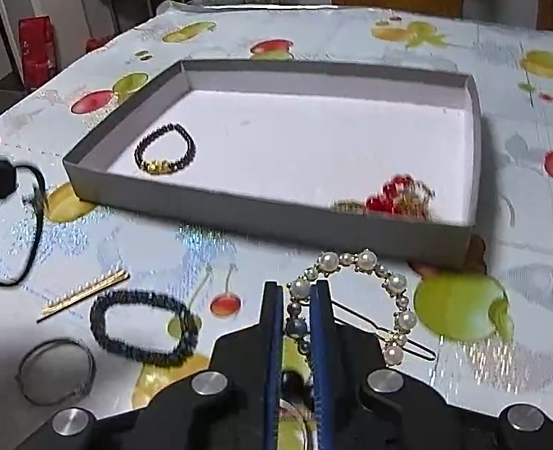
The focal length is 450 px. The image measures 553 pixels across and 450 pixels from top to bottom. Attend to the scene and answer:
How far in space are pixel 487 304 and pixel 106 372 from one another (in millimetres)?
211

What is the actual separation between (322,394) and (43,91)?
590 mm

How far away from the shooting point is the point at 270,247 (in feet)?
0.917

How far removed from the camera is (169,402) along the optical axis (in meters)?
0.076

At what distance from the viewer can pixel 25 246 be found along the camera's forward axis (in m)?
0.303

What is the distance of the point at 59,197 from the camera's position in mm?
344

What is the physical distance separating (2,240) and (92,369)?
0.162 meters

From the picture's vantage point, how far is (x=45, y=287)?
0.271 metres

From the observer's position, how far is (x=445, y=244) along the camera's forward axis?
9.19 inches

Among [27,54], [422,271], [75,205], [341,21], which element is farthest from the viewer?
[27,54]

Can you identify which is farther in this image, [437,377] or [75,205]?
[75,205]

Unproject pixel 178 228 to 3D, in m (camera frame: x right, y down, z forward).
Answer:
(-0.067, 0.003, 0.301)

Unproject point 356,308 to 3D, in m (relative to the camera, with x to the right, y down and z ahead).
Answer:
(0.043, 0.045, 0.238)

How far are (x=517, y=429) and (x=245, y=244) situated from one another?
22.9cm

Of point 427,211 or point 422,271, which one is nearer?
point 422,271

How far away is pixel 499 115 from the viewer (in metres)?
0.364

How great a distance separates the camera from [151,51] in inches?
22.64
